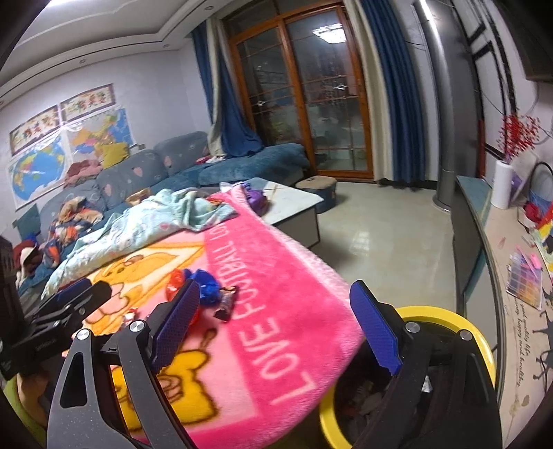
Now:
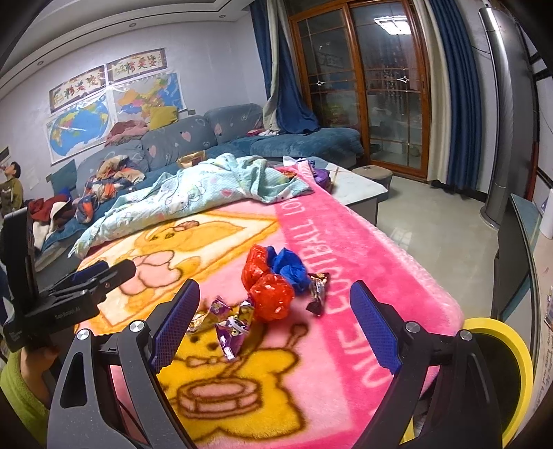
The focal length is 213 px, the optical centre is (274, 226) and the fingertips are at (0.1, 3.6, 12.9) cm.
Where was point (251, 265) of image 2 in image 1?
[168, 285]
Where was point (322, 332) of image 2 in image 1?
[227, 334]
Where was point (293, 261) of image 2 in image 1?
[206, 279]
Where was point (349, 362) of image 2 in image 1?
[249, 357]
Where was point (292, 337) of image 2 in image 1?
[204, 340]
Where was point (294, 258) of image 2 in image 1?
[207, 276]
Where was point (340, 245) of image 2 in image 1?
[253, 260]
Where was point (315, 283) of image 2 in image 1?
[223, 295]
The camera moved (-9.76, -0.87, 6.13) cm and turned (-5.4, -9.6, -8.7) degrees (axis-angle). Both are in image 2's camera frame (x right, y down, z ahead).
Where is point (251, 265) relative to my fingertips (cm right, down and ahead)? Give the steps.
Match in image 1: (168, 285)
Lens distortion: too large to triangulate
Depth ≈ 27.8 cm
Right of the camera = (x − centre x) × depth / focal length = (251 − 274) × 27.8 / 213 = -3.0 cm
Down from the camera = (y − centre y) × depth / focal length = (265 − 226) × 27.8 / 213 = 5.1 cm
From the fingertips = (right, down, depth) − fingertips = (-3.0, 5.1, 27.8) − (0.1, 3.6, 12.9) = (-3.1, 1.5, 14.9) cm
Between the fingers? no
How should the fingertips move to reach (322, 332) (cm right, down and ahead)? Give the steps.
Match in image 1: (227, 334)
Lens distortion: too large to triangulate
Depth ≈ 23.0 cm
Right of the camera ≈ 5.8 cm
Down from the camera ≈ 12.8 cm
From the fingertips = (right, down, depth) − fingertips = (5.8, 12.8, 23.0) − (0.1, 3.6, 12.9) = (5.7, 9.2, 10.1) cm
Between the fingers? no
